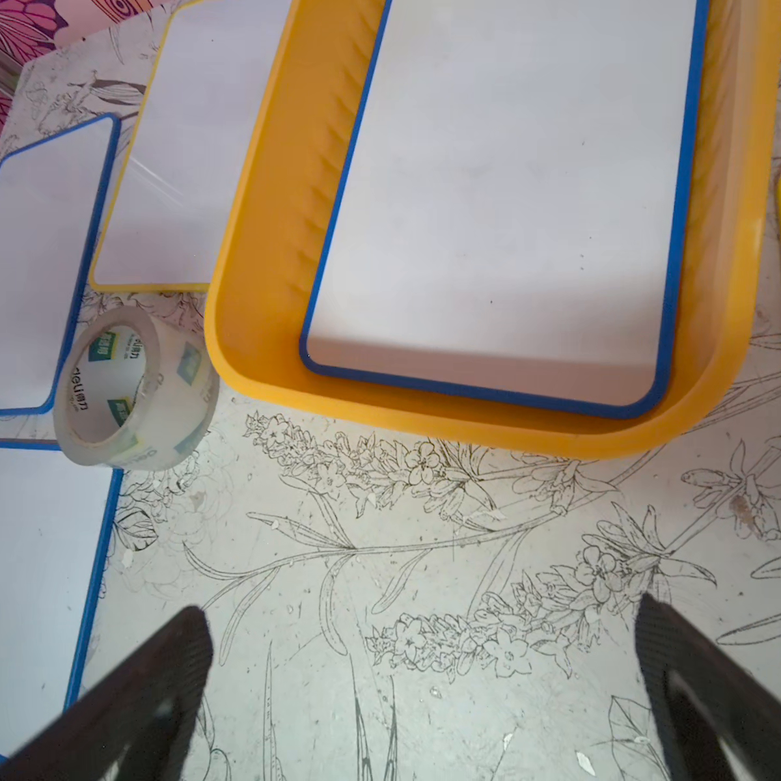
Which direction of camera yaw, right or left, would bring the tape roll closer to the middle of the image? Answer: left
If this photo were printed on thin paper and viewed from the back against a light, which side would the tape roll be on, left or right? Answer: right
